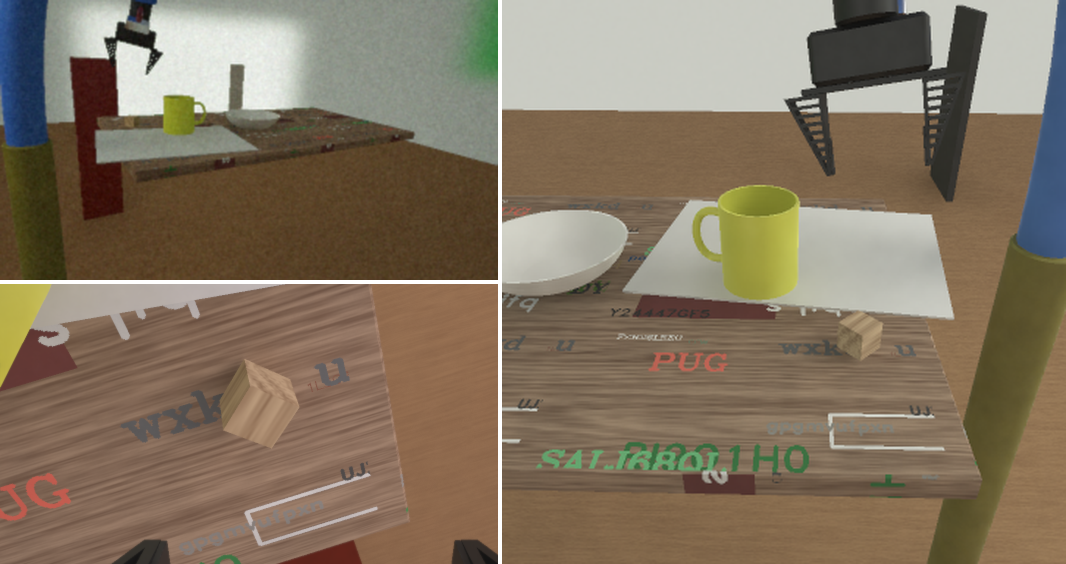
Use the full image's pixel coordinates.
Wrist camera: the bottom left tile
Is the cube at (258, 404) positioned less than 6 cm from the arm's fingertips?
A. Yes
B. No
B
